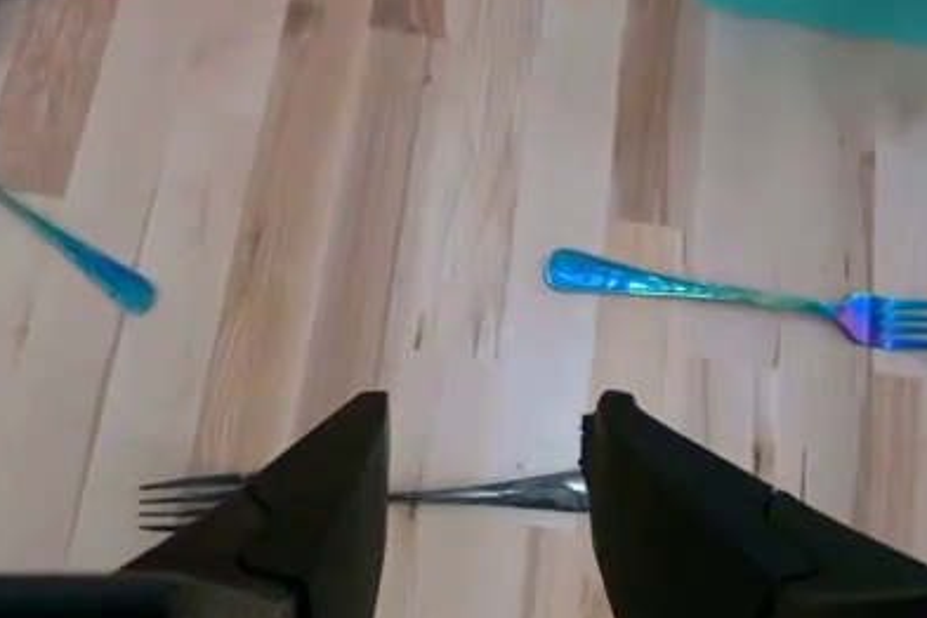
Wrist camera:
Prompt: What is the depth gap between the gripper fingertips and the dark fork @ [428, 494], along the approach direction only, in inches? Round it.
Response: 8 inches.

